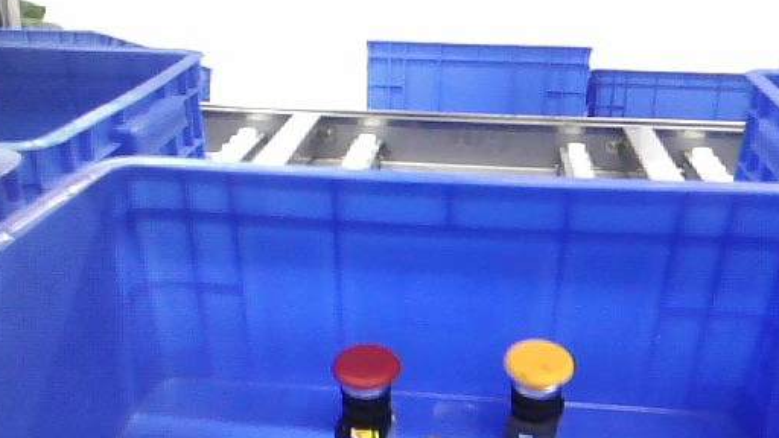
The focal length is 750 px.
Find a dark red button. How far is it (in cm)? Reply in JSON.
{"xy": [367, 364], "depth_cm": 42.6}
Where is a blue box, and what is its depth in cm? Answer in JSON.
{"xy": [411, 75], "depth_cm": 145.6}
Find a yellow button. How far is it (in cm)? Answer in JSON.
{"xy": [536, 362], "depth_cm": 42.1}
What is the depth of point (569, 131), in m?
1.092
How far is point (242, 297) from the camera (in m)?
0.493
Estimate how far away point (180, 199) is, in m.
0.463
